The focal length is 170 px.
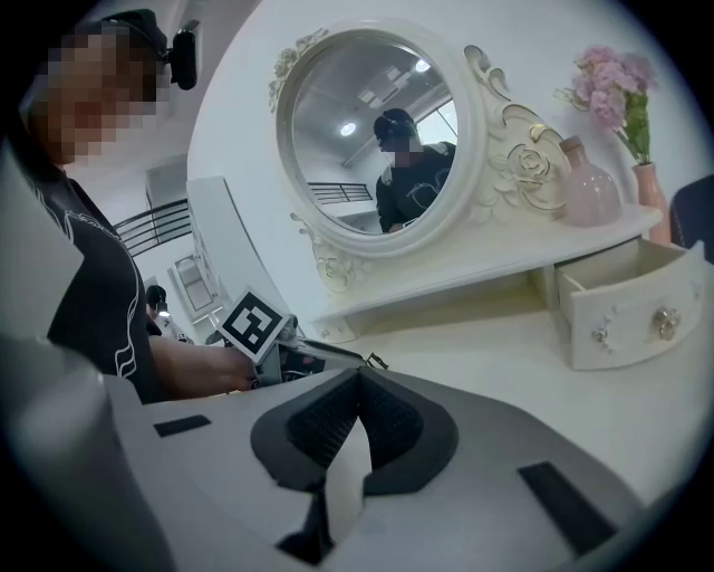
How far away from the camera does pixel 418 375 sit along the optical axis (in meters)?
0.210

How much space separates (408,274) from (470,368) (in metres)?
0.241

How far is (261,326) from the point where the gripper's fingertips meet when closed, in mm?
119

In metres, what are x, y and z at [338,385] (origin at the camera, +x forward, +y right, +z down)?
(0.083, -0.011, 0.054)

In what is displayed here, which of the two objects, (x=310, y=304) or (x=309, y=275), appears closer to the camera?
(x=309, y=275)

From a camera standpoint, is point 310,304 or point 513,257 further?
point 310,304

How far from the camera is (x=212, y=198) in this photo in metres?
0.764

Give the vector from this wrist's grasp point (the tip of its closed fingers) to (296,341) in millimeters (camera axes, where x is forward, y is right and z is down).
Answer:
(104, -76, 21)

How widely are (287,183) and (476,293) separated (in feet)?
1.926

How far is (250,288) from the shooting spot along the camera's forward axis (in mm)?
176

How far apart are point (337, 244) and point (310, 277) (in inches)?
10.45

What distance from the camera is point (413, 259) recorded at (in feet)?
1.175

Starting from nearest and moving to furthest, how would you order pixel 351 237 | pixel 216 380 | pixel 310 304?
pixel 216 380
pixel 351 237
pixel 310 304

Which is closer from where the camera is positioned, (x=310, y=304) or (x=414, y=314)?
(x=414, y=314)

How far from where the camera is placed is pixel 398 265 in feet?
1.261

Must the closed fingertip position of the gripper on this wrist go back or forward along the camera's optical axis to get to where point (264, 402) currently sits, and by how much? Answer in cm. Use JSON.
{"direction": "back", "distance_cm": 5.1}

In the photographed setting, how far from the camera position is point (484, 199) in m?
0.228

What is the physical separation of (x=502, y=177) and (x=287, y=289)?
92.5 centimetres

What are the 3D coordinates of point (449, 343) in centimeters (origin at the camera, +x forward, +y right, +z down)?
(23.6, 13.9, 9.0)

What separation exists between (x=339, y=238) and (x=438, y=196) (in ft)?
0.853

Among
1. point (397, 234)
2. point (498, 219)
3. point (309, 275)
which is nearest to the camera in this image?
point (498, 219)

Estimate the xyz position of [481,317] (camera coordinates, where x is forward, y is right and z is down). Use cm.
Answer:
(24.2, 20.2, 5.4)

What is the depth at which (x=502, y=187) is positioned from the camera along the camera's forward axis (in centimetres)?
20.1

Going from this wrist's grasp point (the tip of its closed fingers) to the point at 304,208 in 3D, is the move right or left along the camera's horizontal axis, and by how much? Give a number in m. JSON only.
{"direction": "left", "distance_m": 0.158}

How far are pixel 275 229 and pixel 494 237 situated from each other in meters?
0.772

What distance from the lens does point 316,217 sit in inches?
18.30

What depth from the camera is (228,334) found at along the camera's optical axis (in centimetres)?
15.5
